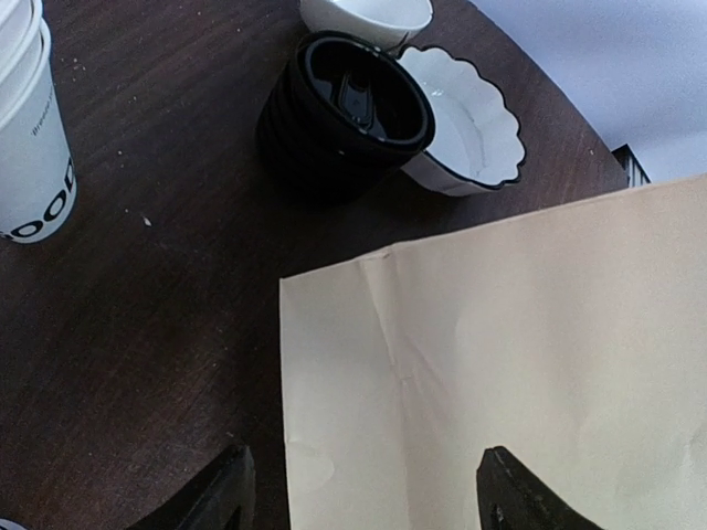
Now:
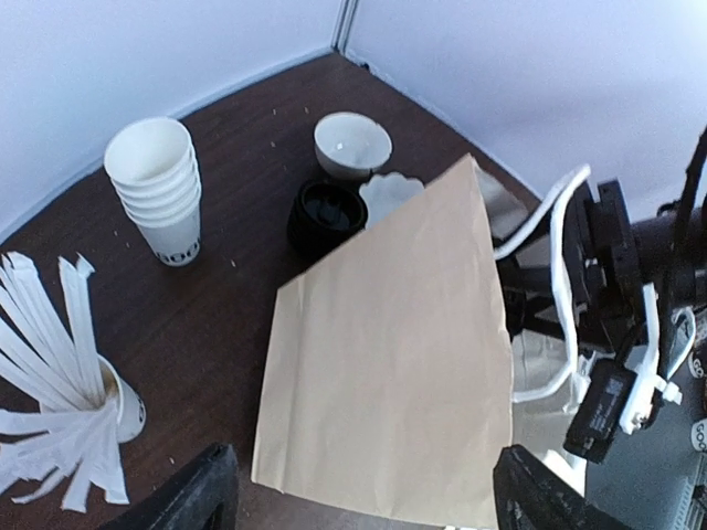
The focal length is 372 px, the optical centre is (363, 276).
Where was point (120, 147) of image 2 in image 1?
out of view
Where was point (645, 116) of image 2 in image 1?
out of view
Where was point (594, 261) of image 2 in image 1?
out of view
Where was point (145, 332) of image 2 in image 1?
[0, 402]
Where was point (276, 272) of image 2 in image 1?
[241, 230]
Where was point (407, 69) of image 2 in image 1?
out of view
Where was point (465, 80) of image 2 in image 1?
out of view
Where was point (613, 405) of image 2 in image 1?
moved
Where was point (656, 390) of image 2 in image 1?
out of view
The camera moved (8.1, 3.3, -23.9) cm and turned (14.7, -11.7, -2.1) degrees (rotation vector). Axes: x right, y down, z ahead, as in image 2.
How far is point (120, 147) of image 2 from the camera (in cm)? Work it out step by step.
Same point in image 1: out of view, so can't triangulate
Depth ≈ 29.6 cm
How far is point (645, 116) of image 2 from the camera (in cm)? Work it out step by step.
Same point in image 1: out of view, so can't triangulate
Depth ≈ 48.4 cm
